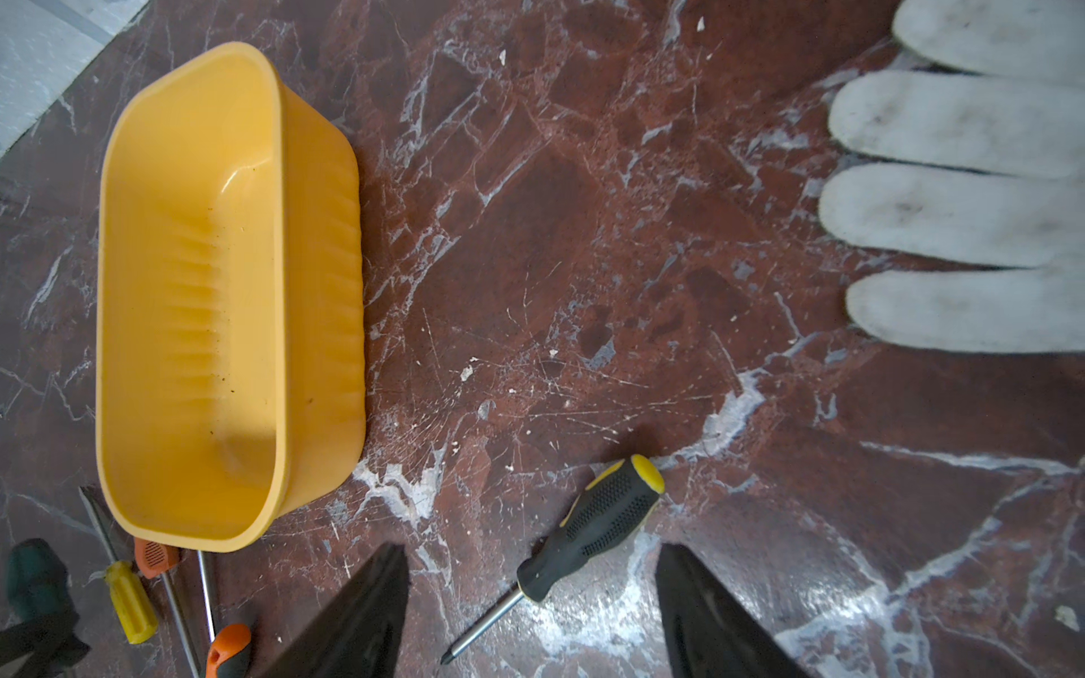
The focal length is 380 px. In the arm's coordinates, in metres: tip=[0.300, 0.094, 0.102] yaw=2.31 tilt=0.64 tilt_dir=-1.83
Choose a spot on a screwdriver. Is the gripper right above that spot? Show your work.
Screwdriver: pixel (608, 512)
Going straight down, the gripper lands at: (598, 476)
Gap right in the image ~ 0.005 m
Gap up in the image ~ -0.012 m
Image right, in the arm's axes = (cos(yaw), sin(yaw)) = (cos(2.31), sin(2.31)) = (-0.674, 0.739)
Image up, in the arm's axes = (-sin(yaw), cos(yaw)) = (-0.739, -0.674)
Move = gap right * image right + gap up * image up = 0.005 * (-0.674, 0.739) + (-0.012) * (-0.739, -0.674) = (0.005, 0.012) m
Target = tip + move = (0.300, 0.094) + (0.005, 0.012) = (0.305, 0.106) m
Length of the move = sqrt(0.005**2 + 0.012**2) = 0.013 m
Lined up (within 0.02 m)? 0.013 < 0.02, so yes
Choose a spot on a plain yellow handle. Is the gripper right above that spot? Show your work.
Plain yellow handle: pixel (130, 599)
Going straight down, the gripper lands at: (598, 476)
Gap right in the image ~ -0.378 m
Gap up in the image ~ -0.130 m
Image right, in the arm's axes = (cos(yaw), sin(yaw)) = (cos(2.31), sin(2.31)) = (-0.674, 0.739)
Image up, in the arm's axes = (-sin(yaw), cos(yaw)) = (-0.739, -0.674)
Move = gap right * image right + gap up * image up = -0.378 * (-0.674, 0.739) + (-0.130) * (-0.739, -0.674) = (0.351, -0.192) m
Target = tip + move = (0.300, 0.094) + (0.351, -0.192) = (0.651, -0.098) m
Length of the move = sqrt(0.351**2 + (-0.192)**2) = 0.400 m
Lined up (within 0.02 m)? 0.400 >= 0.02, so no
